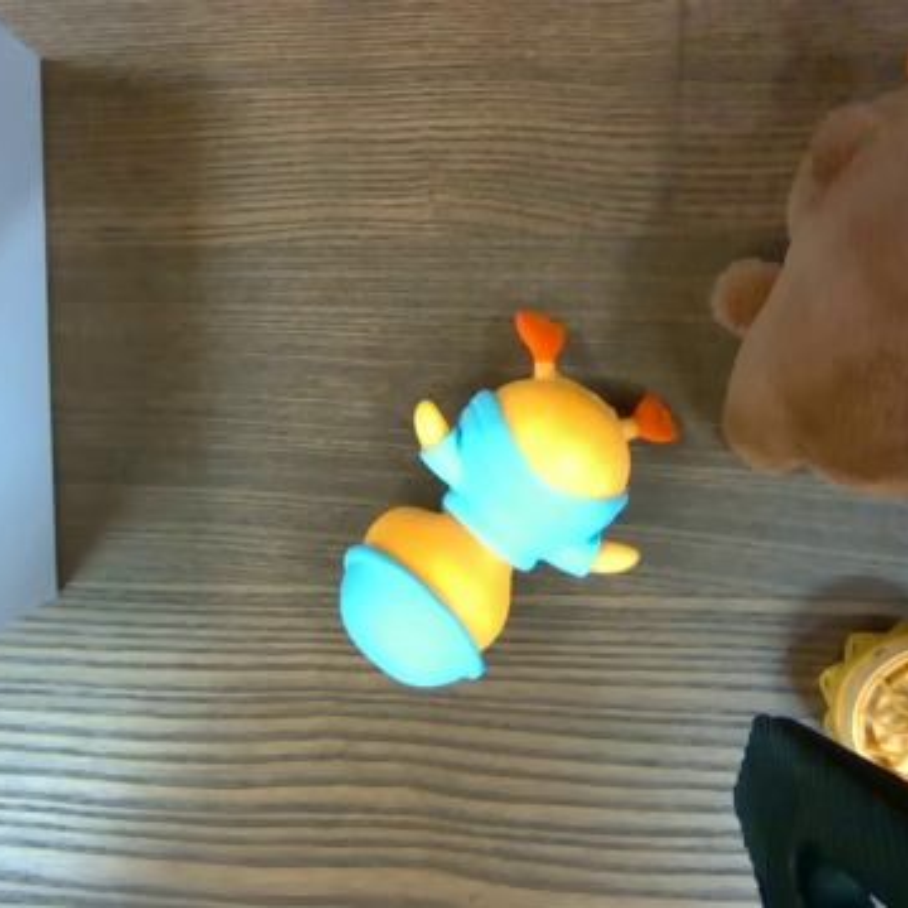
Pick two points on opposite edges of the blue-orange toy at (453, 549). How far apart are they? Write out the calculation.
Real size ≈ 10.1 cm
Edge pixels: (354, 639), (611, 408)
Size in the image = √((611 - 354)² + (639 - 408)²) = 346 px
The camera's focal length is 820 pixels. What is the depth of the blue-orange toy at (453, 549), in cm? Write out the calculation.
Depth = focal length × real size / size in the image = 820 × 10.1 / 346 = 23.9 cm
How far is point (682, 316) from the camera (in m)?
0.264
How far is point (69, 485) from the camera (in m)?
0.292
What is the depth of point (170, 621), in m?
0.292
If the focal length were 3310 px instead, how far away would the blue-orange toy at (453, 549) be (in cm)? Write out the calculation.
Depth = focal length × real size / size in the image = 3310 × 10.1 / 346 = 96.6 cm
